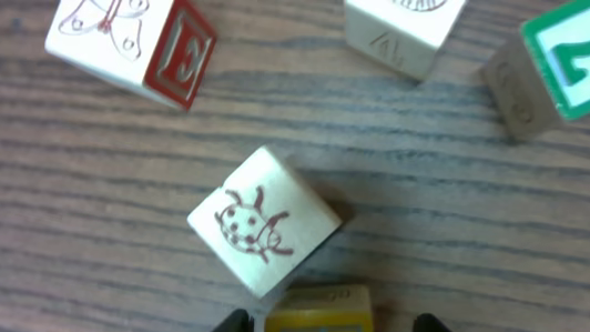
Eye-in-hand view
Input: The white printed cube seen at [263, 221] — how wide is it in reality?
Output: 3.1 cm.
